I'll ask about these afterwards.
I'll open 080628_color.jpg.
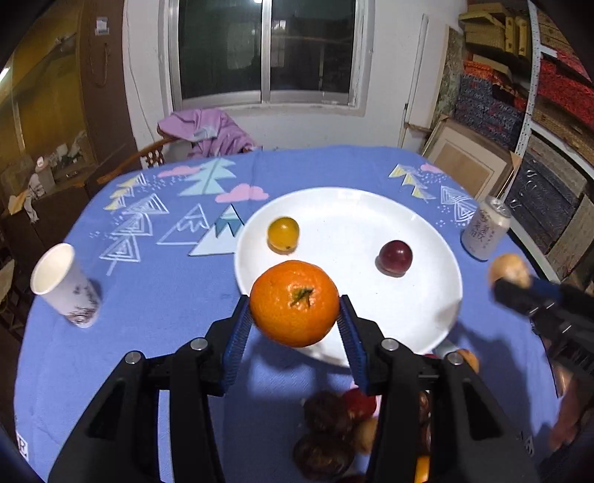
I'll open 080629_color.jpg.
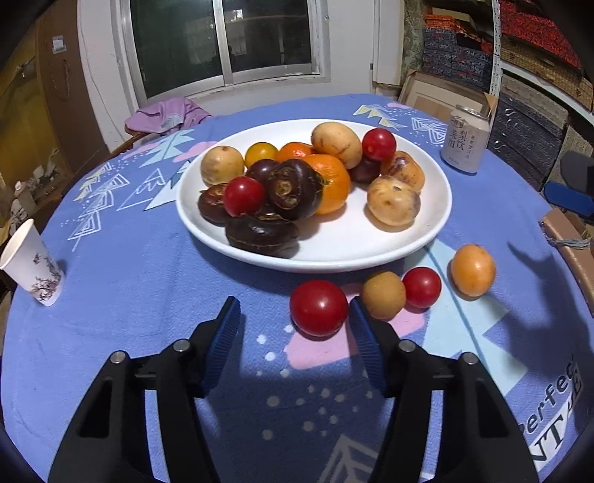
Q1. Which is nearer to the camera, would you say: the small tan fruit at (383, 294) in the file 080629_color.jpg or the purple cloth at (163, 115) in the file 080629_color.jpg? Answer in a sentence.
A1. The small tan fruit is closest.

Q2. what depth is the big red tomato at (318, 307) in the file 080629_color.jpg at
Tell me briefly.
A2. Looks like 0.110 meters.

